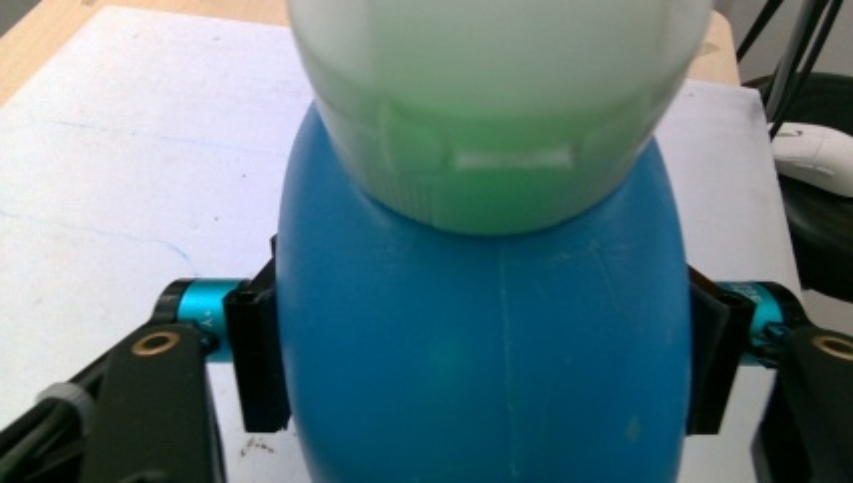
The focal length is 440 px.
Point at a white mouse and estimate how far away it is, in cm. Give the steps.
Position in the image: (813, 147)
Edge pixels: (808, 182), (825, 128)
Size in the image = √((825 − 808)² + (182 − 128)²) = 57 px
Actual size ≈ 5.4 cm
Distance from the camera = focal length × actual size / size in the image = 440 × 5.4 / 57 = 41.7 cm
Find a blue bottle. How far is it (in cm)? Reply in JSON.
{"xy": [487, 351], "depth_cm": 6.3}
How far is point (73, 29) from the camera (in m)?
0.375
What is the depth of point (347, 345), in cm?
6.7
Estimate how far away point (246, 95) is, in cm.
30.1
